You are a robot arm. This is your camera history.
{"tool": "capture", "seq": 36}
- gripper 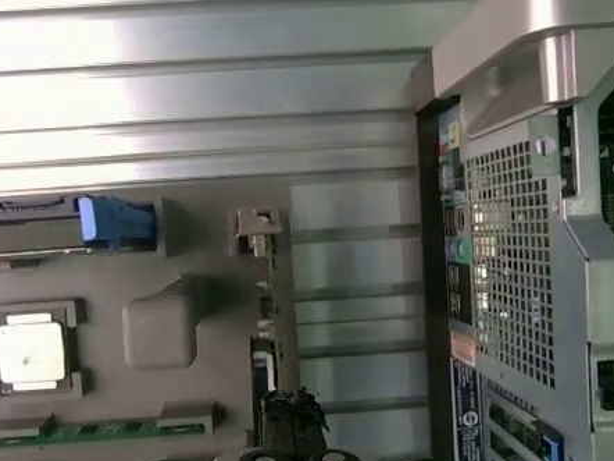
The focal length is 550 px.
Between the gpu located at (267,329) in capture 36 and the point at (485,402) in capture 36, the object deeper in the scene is the point at (485,402) in capture 36.
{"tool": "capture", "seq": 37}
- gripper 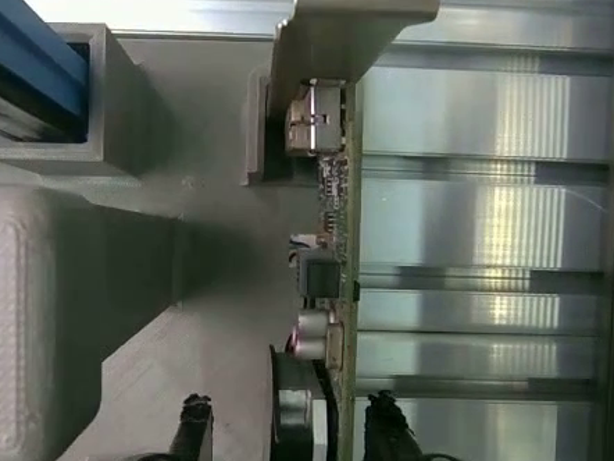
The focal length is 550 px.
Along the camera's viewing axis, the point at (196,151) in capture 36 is 37 centimetres out.
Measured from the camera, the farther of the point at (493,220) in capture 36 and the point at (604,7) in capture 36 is the point at (493,220) in capture 36.
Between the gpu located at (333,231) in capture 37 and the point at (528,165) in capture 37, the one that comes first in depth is the gpu located at (333,231) in capture 37.
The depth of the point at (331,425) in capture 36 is 38 centimetres.
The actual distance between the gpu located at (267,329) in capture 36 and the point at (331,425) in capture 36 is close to 12 centimetres.
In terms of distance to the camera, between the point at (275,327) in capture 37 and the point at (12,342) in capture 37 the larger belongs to the point at (275,327) in capture 37.
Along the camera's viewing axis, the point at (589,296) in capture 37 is 21 centimetres out.
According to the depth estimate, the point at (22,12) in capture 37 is 11 centimetres from the camera.
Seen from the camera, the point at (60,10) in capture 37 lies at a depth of 19 centimetres.
